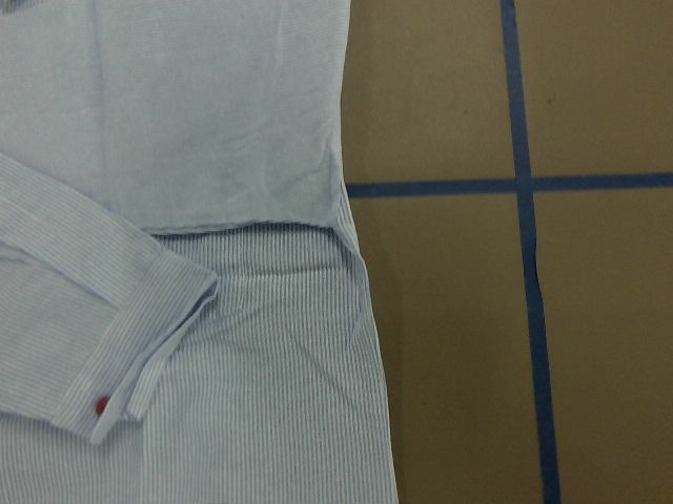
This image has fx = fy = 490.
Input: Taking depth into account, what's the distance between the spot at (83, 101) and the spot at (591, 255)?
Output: 34.5 centimetres.
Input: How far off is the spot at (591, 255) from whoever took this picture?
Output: 29.6 centimetres.
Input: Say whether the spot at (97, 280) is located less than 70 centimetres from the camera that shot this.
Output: Yes.
